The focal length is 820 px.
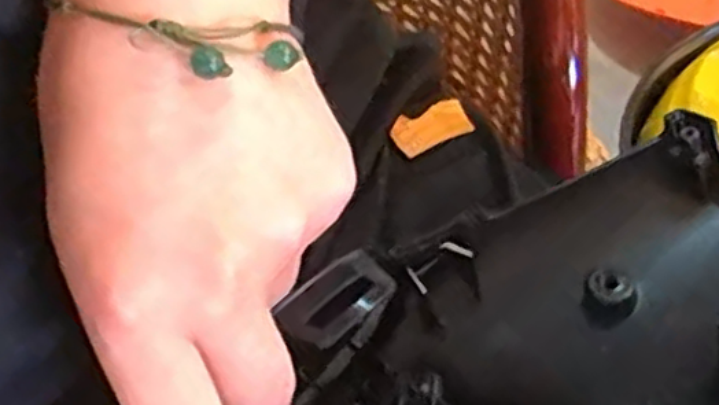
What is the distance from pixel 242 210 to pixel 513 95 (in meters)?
0.319

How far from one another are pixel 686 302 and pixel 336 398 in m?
0.127

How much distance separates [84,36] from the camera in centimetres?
21.4

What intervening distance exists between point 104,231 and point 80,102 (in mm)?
32

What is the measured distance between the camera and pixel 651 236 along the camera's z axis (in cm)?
28.8

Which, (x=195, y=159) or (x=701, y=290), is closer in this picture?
(x=195, y=159)

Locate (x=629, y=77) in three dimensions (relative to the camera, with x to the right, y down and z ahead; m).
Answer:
(0.320, -0.148, 0.939)

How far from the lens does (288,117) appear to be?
0.737 feet

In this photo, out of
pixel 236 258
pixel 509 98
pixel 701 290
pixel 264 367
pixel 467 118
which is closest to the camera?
pixel 236 258

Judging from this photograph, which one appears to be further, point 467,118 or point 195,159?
point 467,118

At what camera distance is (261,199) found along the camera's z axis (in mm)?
218

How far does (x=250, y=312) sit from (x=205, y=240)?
0.085 feet

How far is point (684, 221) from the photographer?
285 mm

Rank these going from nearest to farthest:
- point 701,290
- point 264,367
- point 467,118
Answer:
point 264,367 < point 701,290 < point 467,118

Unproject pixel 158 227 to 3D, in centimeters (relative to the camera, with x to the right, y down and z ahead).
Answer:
(-4.7, 0.5, 20.9)

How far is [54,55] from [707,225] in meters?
0.215

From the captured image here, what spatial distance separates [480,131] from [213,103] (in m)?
0.192

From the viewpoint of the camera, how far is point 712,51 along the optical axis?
0.782m

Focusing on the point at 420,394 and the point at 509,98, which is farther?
the point at 509,98

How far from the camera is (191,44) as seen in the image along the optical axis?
0.692 ft

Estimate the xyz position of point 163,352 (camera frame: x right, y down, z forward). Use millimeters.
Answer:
(-45, 35, 212)

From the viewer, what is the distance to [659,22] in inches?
35.21

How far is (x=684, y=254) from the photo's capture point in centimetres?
28.4
